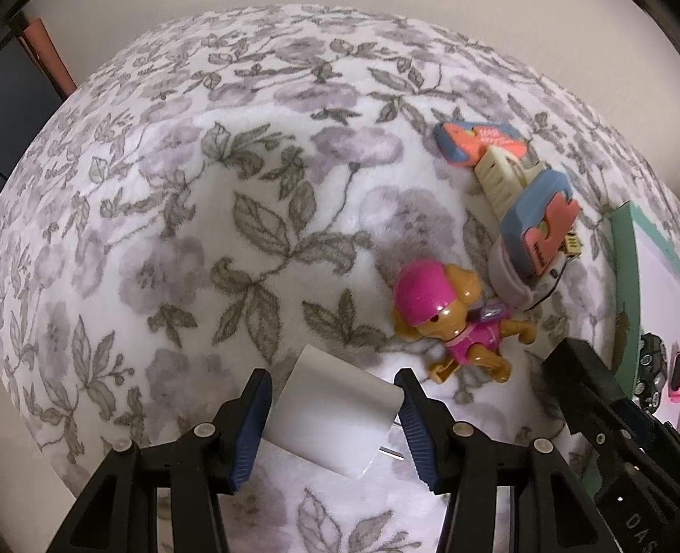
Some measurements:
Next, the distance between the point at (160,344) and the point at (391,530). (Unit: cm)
Around 17.7 cm, point to point.
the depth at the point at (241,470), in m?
Somewhere near 0.066 m.
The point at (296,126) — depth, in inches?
7.9 in.
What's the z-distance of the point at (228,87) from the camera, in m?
Depth: 0.227 m.
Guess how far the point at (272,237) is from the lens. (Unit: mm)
It's roughly 169 mm from the lens.
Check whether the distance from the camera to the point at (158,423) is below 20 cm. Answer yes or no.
Yes
